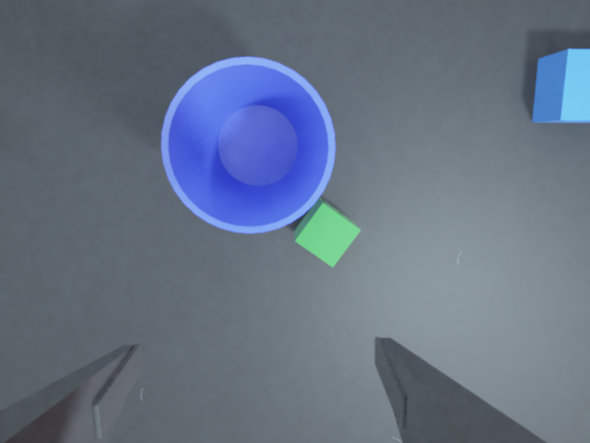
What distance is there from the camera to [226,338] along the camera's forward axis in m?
0.30

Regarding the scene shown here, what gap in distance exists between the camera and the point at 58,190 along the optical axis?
10.87 inches

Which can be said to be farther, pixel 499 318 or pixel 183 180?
pixel 499 318

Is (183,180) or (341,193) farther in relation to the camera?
(341,193)

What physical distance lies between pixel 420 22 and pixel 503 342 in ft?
0.70

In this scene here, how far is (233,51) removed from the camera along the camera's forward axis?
0.26 m

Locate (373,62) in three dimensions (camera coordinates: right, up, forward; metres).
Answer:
(0.047, 0.095, 0.267)

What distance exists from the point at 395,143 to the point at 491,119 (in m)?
0.06

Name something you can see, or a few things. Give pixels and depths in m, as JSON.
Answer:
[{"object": "cup", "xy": [248, 145], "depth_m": 0.270}, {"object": "cube", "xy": [325, 232], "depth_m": 0.257}]

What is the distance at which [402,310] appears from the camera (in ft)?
0.97

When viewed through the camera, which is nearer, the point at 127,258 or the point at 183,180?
the point at 183,180

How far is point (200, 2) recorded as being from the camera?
25.9 cm

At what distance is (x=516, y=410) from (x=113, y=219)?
30.1 cm

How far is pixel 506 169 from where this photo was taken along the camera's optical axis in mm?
281

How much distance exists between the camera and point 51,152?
272 millimetres

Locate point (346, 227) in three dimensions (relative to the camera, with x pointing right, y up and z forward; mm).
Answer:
(30, -3, 257)

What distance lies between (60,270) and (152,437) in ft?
0.43

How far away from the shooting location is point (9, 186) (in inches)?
10.82
